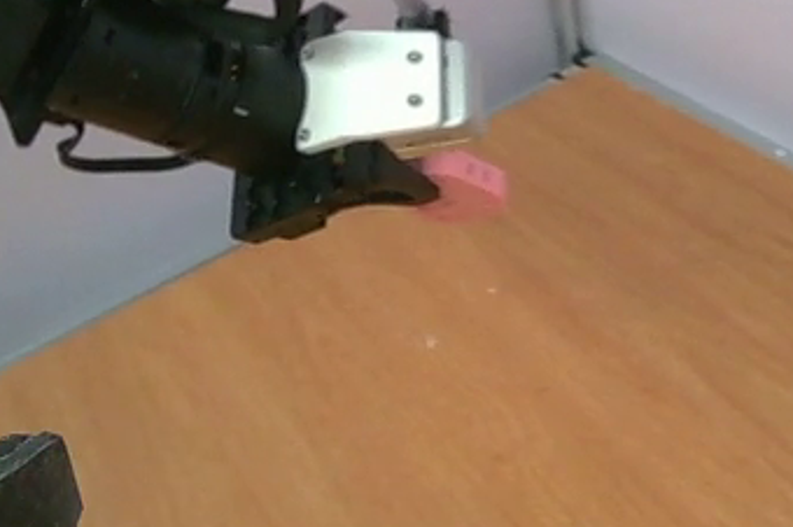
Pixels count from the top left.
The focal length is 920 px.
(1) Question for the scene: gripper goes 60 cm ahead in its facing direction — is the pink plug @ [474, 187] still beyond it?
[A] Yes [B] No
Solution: [B] No
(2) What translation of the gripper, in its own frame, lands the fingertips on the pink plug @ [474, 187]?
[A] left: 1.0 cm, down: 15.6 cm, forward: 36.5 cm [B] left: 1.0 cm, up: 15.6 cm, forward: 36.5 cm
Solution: [A] left: 1.0 cm, down: 15.6 cm, forward: 36.5 cm
